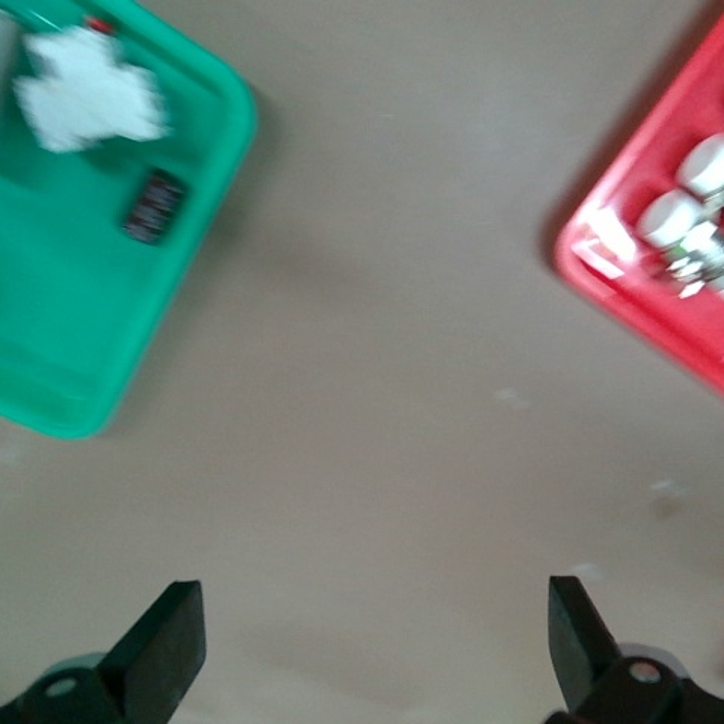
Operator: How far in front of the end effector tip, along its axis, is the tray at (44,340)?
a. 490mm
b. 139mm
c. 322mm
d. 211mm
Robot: c.
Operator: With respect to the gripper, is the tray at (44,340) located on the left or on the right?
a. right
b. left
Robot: b.
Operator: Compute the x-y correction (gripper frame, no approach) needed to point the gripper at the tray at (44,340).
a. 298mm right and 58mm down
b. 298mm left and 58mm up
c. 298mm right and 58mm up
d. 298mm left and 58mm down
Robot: b.
